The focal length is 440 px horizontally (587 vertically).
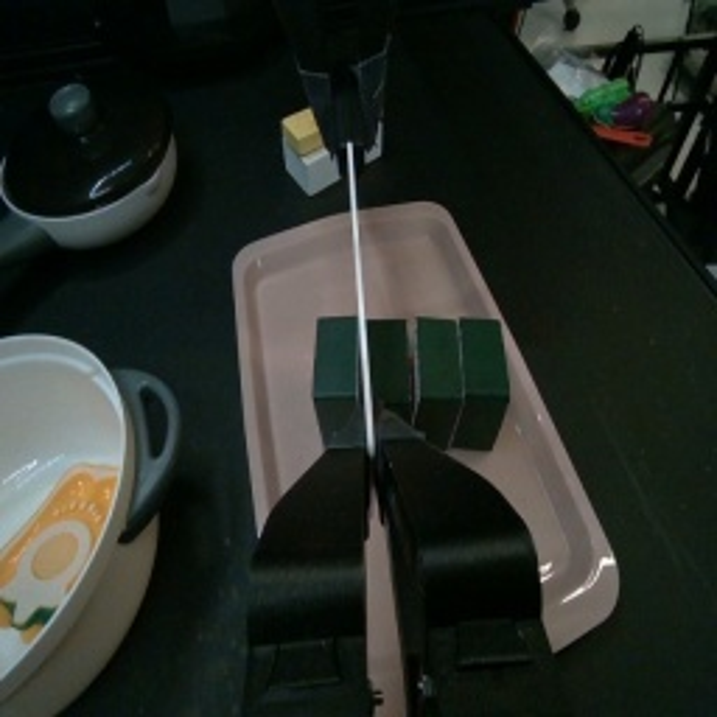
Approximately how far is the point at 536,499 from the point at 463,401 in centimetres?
6.2

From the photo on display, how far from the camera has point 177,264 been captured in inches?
12.55

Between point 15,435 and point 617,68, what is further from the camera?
point 617,68

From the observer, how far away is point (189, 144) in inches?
15.35

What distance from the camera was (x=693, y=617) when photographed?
20.4 centimetres

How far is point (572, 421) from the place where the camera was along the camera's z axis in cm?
25.3

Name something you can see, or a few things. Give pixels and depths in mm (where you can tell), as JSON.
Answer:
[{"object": "small block", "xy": [309, 147], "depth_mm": 341}, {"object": "blade", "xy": [359, 278]}, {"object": "pink tray", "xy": [547, 491], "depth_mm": 231}, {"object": "white pot", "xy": [57, 533], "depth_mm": 196}, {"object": "black lidded pan", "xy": [85, 155], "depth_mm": 307}, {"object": "dark green sushi roll", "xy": [407, 382]}]

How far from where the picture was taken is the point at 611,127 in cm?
79.4

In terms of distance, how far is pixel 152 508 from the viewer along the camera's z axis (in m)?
0.176

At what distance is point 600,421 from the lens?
25.3 centimetres

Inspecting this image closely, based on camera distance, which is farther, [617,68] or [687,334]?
[617,68]

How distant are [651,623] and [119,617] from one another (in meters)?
0.236

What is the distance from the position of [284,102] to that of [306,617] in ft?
1.362

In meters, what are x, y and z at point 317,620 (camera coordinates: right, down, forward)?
(-0.007, 0.031, 0.070)

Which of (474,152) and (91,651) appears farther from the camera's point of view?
(474,152)

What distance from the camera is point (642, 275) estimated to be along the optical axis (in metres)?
0.306

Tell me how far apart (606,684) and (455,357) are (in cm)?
12.7

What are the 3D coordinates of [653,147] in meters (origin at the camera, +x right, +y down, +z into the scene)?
(0.523, -0.287, 0.772)
